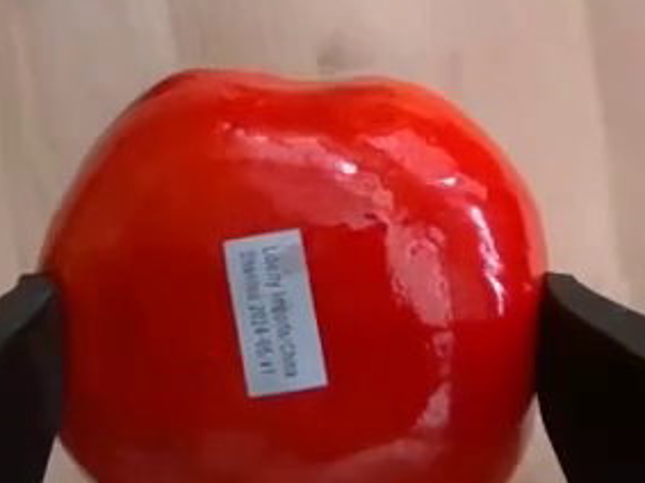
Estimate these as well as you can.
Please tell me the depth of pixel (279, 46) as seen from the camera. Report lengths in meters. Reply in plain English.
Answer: I'd say 0.246 m.
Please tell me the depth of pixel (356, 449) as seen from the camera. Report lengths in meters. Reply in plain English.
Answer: I'd say 0.092 m.
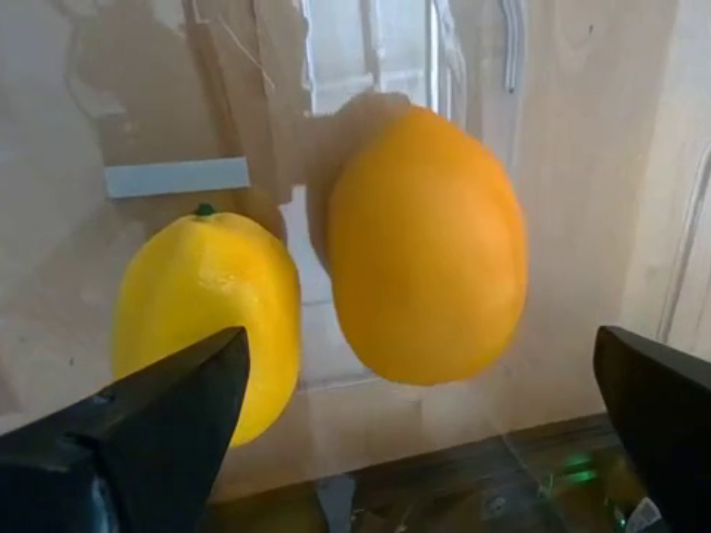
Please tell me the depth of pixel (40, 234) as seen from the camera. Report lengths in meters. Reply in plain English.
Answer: I'd say 0.149 m.
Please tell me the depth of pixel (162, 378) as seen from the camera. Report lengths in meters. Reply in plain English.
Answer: I'd say 0.079 m.
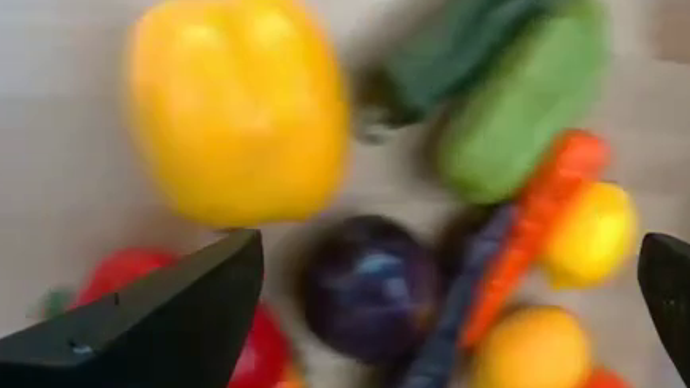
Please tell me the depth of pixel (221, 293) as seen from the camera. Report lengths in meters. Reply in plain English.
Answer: I'd say 0.090 m.
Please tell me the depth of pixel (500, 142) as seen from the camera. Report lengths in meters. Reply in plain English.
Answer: I'd say 0.248 m.
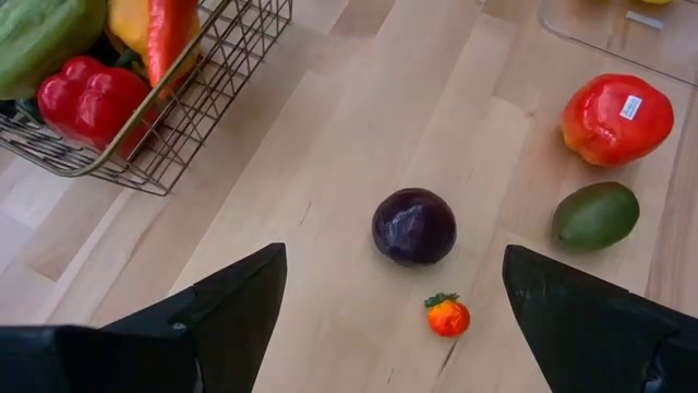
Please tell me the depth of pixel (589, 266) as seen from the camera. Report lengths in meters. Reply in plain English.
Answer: I'd say 0.328 m.
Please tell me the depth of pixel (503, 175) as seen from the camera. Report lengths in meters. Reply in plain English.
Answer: I'd say 0.353 m.
